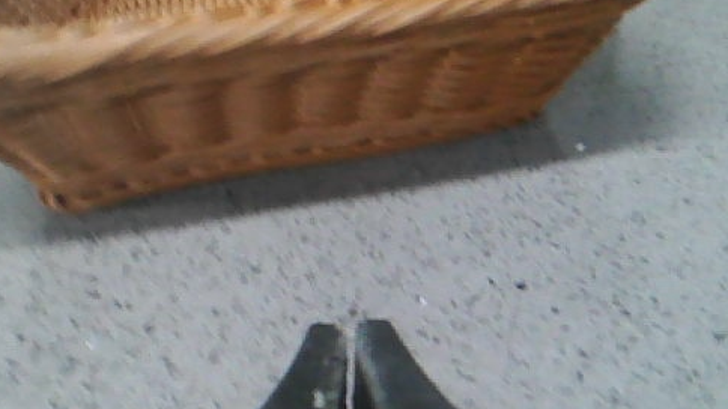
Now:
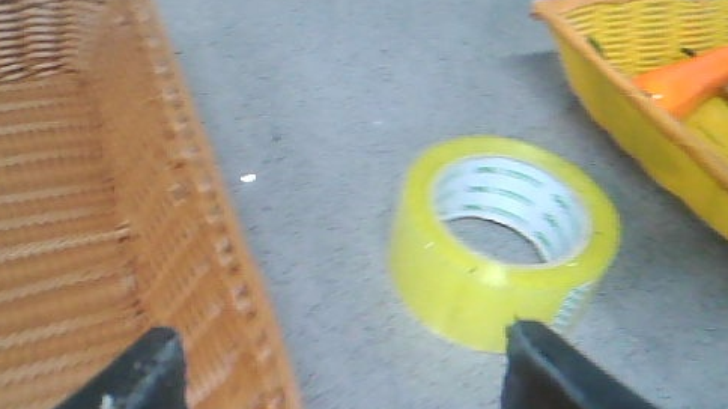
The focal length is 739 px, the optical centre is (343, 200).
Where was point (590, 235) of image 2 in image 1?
out of view
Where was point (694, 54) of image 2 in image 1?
out of view
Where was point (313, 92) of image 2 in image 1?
out of view
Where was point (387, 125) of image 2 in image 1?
out of view
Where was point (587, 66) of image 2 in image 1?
out of view
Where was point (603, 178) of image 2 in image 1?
out of view
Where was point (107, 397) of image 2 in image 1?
on the gripper
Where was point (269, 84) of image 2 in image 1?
out of view
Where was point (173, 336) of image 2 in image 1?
on the gripper
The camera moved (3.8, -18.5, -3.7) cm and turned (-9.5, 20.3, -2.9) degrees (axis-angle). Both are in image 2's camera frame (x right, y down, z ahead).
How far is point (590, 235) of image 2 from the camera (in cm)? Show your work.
Same point in image 1: out of view, so can't triangulate
Depth by eye ≈ 36.9 cm
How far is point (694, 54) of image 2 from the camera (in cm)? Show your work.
Same point in image 1: out of view, so can't triangulate
Depth by eye ≈ 53.8 cm
